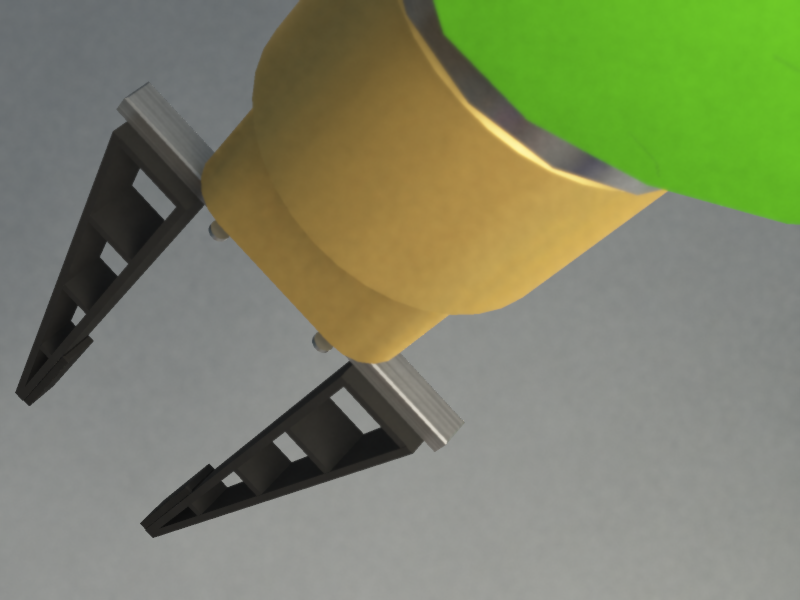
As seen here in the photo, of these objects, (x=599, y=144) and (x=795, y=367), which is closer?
(x=599, y=144)

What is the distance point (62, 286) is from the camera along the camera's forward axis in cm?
38.6

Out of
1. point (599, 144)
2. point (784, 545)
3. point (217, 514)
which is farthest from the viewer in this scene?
point (784, 545)

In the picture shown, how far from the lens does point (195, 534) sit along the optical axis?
56.1cm

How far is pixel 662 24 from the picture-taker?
0.20 m

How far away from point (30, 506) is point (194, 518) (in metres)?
0.17

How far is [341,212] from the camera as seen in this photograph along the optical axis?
0.882 ft

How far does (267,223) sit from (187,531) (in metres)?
0.27

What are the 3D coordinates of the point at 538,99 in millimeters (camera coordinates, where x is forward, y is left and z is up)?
(222, -21, 30)

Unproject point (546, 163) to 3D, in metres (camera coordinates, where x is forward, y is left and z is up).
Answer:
(0.239, -0.023, 0.022)

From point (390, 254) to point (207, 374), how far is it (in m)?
0.33

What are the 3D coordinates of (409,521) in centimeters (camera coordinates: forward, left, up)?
(56.3, -0.4, -8.4)

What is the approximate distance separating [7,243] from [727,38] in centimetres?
46.0

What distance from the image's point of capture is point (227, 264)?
603mm

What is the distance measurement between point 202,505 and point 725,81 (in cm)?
24.9

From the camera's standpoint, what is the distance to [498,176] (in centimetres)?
24.7

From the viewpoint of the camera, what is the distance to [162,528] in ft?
1.41

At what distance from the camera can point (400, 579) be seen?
1.819 feet

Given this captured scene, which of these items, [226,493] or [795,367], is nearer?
[226,493]

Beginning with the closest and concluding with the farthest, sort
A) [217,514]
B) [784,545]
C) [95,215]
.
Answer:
[95,215] → [217,514] → [784,545]

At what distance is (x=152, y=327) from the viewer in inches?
23.35

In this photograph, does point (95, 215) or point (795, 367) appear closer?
point (95, 215)

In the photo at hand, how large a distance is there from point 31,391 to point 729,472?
274 mm
